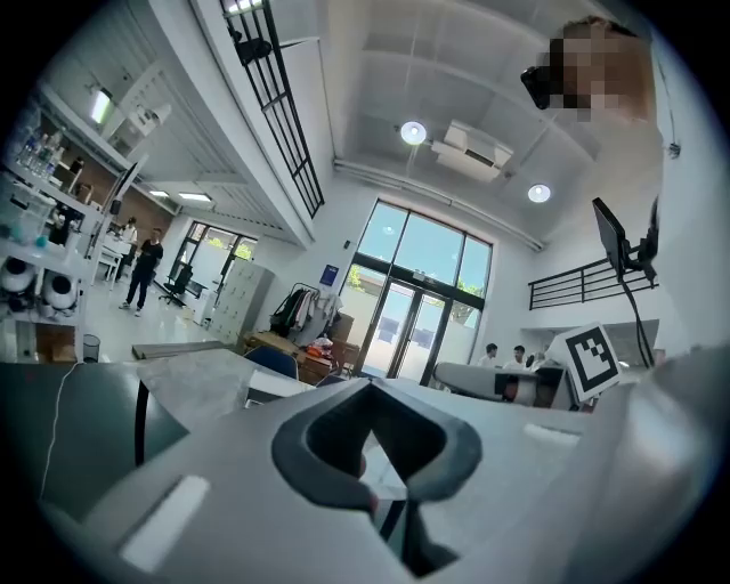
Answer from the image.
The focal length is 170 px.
Q: What distance separates pixel (286, 274) from the camera?
A: Around 3.60 metres.
Q: Pixel (395, 253) is how far from pixel (286, 274)?
A: Around 2.52 metres.
Q: Camera-to-pixel (293, 297) range?
A: Around 3.09 metres.
Q: how far away is pixel (276, 186) from the camera in this shot
A: Around 2.00 metres.
Q: Please estimate how far pixel (274, 303) lies from pixel (276, 186).
A: Around 2.39 metres.
Q: Estimate the camera's range to pixel (274, 303).
A: Around 3.48 metres.
Q: Depth reading at pixel (443, 273)?
A: Around 3.95 metres.
Q: Give me the range from the camera to pixel (395, 253).
A: Around 3.96 metres.
